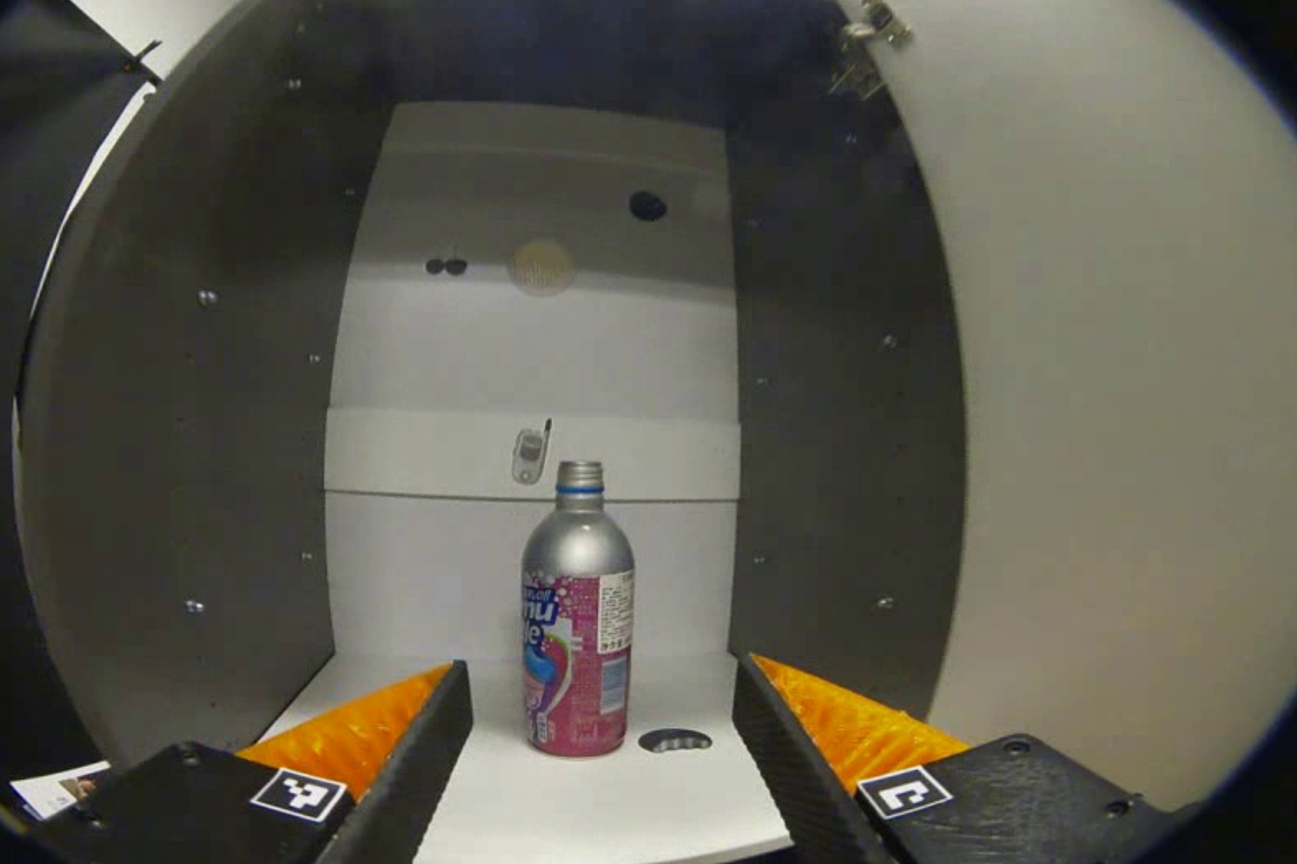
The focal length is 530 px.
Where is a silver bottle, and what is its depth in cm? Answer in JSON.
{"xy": [575, 613], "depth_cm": 26.0}
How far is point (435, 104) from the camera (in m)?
0.424
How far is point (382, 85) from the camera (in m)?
0.363
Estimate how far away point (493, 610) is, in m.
0.415
